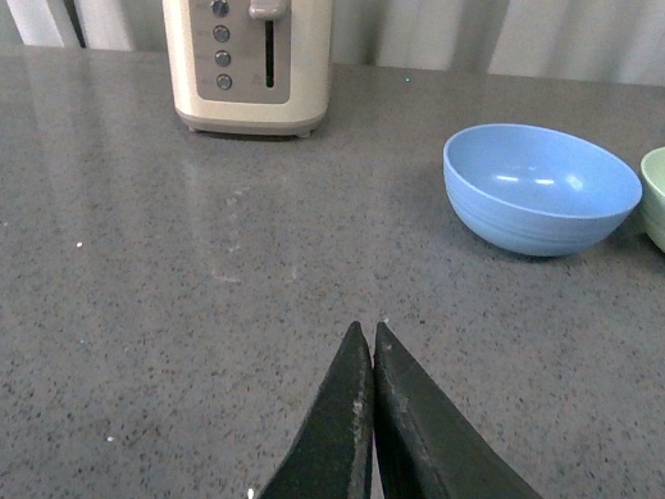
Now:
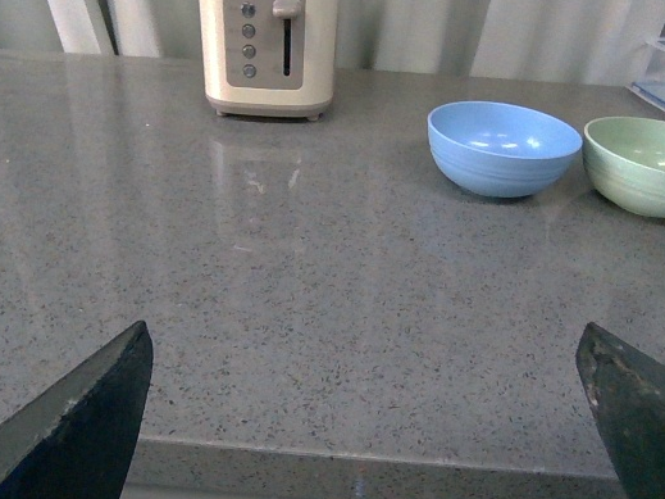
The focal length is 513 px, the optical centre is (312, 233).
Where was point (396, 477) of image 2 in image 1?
out of view
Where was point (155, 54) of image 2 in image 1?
[126, 47]
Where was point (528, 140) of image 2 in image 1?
[568, 177]
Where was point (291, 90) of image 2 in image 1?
[275, 104]
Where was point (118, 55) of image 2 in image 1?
[84, 48]
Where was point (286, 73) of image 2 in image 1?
[269, 85]
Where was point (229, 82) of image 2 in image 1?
[201, 95]
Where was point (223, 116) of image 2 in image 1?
[196, 132]
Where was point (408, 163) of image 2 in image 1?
[417, 199]
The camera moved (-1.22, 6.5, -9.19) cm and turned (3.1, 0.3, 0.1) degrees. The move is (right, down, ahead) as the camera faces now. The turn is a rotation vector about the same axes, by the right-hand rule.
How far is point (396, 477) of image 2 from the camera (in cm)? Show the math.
Same point in image 1: out of view, so can't triangulate
Depth by eye: about 24.1 cm
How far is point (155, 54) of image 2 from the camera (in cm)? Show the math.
Same point in image 1: (126, 47)
Lens distortion: small
Corrected for the turn = (126, 47) rotated by (-3.1, -0.3, -0.1) degrees = (126, 78)
Shift in x = 126 - 155 = -29 px
Pixels from centre = 126 - 312 = -186 px
Depth = (focal length * move right - pixels from centre * move ahead) / shift = (513 * (-1.22) - (-186) * (-9.19)) / (-29) = (-625.86 - 1709.34) / (-29) = -2335.2 / (-29) = 80.5 cm
